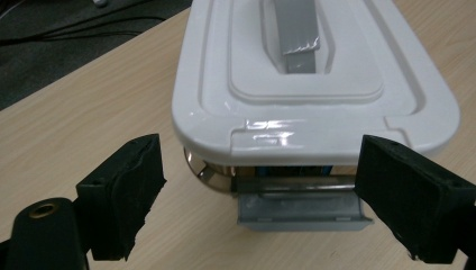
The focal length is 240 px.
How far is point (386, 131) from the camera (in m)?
0.161
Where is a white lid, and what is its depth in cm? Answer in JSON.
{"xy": [258, 115], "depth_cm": 17.2}
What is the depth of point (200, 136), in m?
0.159
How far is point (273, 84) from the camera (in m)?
0.185
